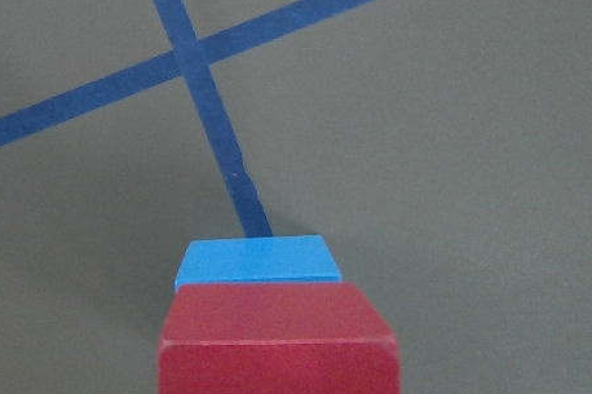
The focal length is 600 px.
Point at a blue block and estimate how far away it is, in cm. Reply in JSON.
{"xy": [210, 266], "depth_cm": 18.4}
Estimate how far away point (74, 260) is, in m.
0.23
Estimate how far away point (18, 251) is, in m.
0.23
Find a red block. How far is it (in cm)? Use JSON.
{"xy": [266, 362], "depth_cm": 12.5}
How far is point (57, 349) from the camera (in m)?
0.23
